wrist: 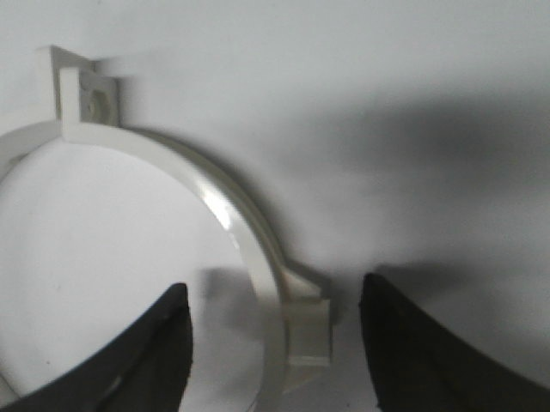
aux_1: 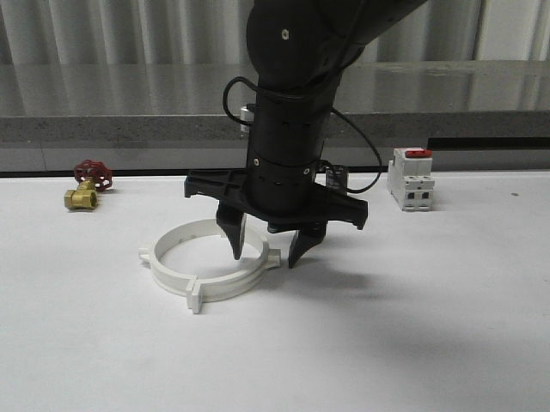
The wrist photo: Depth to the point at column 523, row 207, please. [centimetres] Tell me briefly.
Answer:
Its depth is about 11.8 centimetres.
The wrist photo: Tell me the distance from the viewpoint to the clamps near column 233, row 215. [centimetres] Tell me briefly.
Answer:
Depth: 11.6 centimetres.
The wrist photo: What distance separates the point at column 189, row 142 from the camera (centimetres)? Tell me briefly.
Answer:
The camera is 13.4 centimetres from the point at column 189, row 142.
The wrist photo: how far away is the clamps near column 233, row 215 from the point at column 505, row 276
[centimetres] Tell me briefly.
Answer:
About 7.8 centimetres.
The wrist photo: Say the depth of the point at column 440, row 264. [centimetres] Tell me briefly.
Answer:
The depth is 12.2 centimetres.
